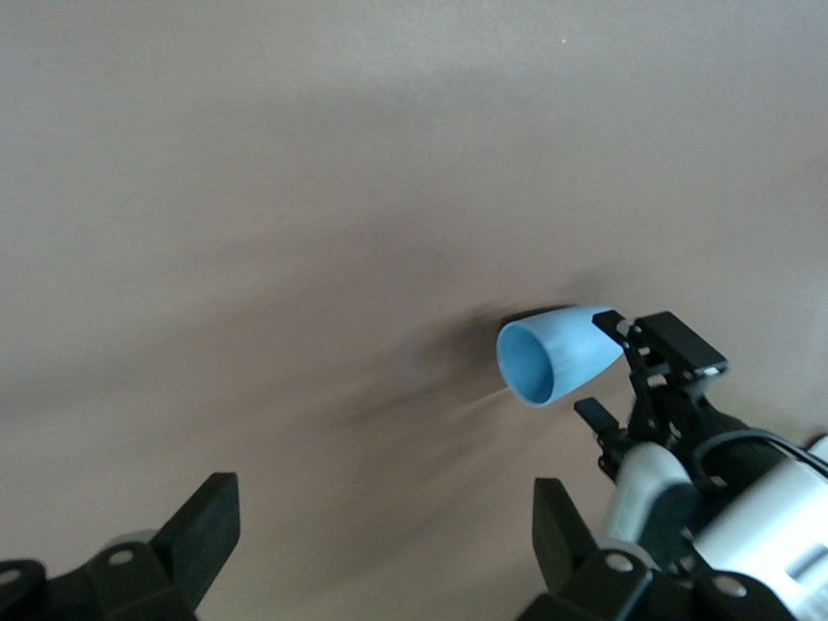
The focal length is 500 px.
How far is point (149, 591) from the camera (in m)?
0.094
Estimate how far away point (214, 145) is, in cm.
32.3
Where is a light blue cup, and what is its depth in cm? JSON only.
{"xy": [550, 352], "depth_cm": 41.7}
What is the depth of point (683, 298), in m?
0.573
